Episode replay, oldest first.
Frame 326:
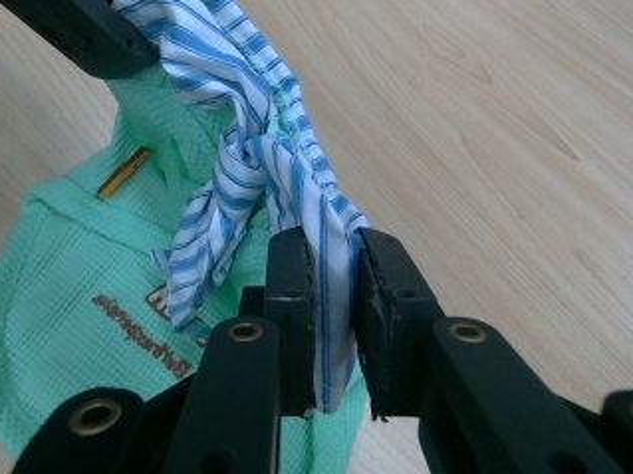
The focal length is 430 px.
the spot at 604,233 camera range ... 25 cm.
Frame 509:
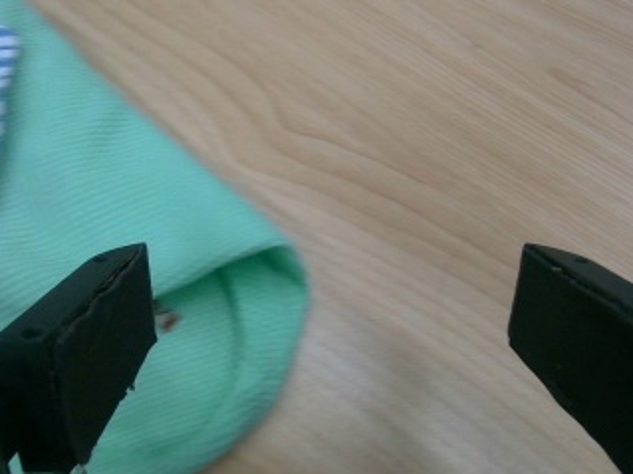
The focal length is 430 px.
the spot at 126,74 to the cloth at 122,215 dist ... 8 cm.
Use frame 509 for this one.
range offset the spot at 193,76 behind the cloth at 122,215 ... 4 cm.
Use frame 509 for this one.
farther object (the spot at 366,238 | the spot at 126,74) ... The spot at 126,74.
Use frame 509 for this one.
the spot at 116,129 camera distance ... 15 cm.
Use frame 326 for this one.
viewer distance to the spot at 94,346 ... 18 cm.
